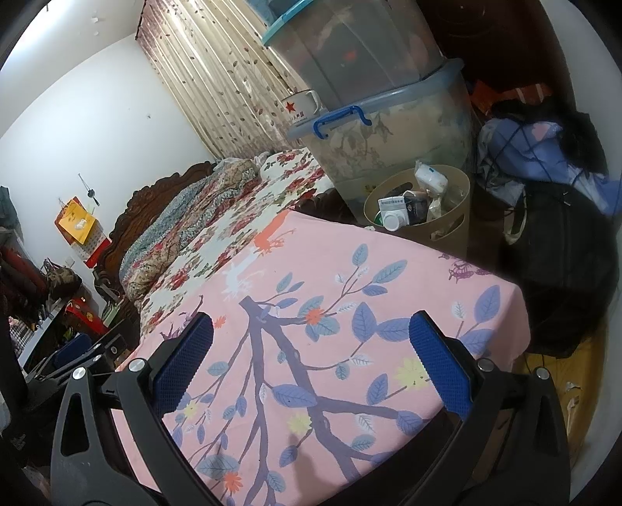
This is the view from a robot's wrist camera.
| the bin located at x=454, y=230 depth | 347 millimeters. |
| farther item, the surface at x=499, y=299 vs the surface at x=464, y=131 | The surface at x=464, y=131. |
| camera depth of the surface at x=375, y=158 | 537 millimeters. |
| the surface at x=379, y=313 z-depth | 250 millimeters. |
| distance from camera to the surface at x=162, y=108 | 1919 millimeters. |
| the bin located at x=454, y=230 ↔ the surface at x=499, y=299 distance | 199 millimeters. |
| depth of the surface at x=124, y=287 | 1423 millimeters. |
